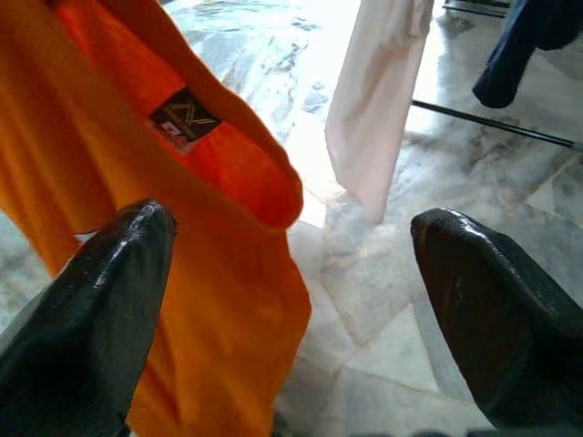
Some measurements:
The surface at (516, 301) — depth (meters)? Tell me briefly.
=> Maybe 0.06m.
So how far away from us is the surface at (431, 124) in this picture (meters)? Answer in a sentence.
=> The surface at (431, 124) sits about 1.07m away.
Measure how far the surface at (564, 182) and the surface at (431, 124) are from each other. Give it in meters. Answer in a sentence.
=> I get 0.37m.
